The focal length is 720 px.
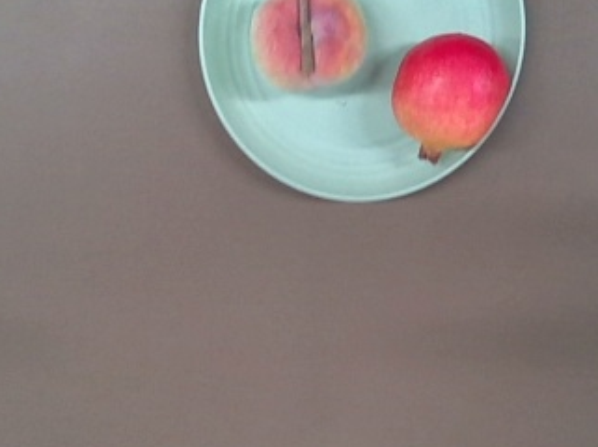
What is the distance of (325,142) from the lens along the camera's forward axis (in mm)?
546

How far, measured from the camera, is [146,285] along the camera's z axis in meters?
0.58

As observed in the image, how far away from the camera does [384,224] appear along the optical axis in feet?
1.82

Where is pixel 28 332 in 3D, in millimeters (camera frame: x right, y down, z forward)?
(-225, 91, 592)

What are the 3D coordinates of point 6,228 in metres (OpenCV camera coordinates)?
(-0.235, 0.004, 0.576)

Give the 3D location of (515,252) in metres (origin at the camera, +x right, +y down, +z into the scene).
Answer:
(0.165, 0.023, 0.553)

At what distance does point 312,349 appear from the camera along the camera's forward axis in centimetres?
57.7

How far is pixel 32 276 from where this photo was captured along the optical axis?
58.3cm

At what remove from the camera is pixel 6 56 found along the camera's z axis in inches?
21.67

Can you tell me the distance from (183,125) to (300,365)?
0.693 ft

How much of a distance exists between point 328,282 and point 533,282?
15.8 centimetres

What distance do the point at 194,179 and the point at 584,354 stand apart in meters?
0.33

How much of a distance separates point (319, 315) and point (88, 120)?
235 millimetres

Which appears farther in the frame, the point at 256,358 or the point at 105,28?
the point at 256,358

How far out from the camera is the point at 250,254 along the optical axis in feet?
1.86

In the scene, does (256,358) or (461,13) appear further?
(256,358)

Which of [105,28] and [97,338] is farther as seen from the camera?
[97,338]

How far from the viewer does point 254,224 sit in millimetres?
563

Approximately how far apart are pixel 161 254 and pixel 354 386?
0.619 feet

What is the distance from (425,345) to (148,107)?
284mm

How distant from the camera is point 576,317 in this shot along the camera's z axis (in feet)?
1.83
